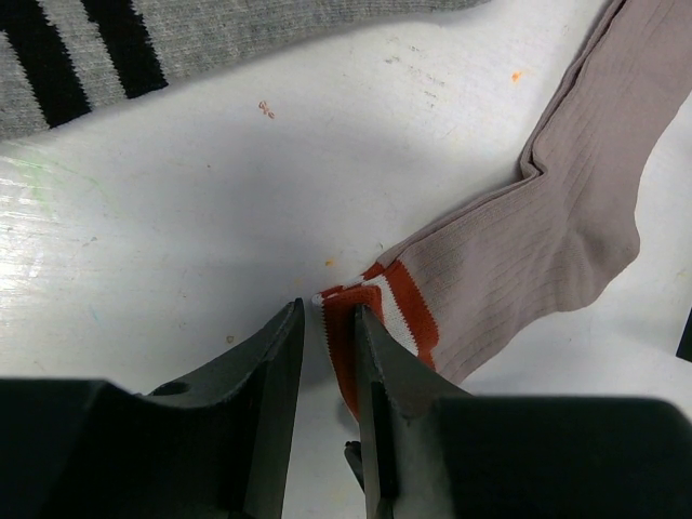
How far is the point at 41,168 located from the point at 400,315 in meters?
0.127

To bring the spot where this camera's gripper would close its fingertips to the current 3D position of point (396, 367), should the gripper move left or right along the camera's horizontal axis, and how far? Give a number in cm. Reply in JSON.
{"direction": "right", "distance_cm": 1.7}

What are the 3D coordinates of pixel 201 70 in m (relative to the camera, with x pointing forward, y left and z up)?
(0.112, 0.038, 0.051)

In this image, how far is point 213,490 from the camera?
6.4cm

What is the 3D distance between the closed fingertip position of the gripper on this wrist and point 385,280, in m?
0.029

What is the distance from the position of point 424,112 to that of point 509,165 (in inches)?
2.06

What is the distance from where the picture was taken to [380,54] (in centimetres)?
14.2

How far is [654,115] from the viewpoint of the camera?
0.712ft

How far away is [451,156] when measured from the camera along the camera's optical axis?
0.550 ft

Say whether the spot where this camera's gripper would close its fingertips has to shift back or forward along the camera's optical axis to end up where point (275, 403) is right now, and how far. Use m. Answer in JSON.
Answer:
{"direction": "back", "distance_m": 0.049}

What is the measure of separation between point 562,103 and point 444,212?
7.7cm

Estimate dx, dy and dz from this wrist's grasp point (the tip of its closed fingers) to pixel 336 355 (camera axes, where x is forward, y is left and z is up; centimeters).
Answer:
(1.1, -0.3, -1.7)

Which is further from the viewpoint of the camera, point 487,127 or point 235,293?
point 487,127

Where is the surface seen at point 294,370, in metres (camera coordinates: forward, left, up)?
(0.138, 0.016, -0.035)

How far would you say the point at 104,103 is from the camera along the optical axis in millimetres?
103

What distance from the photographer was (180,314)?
134 millimetres

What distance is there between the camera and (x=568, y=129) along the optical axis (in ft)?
0.632

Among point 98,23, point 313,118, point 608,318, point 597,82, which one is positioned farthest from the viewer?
point 608,318

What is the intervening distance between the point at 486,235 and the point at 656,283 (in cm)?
16.8

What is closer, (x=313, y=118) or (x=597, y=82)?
(x=313, y=118)

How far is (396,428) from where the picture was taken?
0.149 feet

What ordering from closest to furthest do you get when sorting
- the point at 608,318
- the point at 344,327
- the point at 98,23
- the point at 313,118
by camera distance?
the point at 98,23 → the point at 313,118 → the point at 344,327 → the point at 608,318

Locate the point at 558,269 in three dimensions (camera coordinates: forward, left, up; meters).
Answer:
(0.212, -0.108, -0.004)

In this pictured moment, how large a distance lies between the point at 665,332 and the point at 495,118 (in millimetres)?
234

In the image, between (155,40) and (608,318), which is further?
(608,318)

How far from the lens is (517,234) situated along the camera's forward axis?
19.2 cm
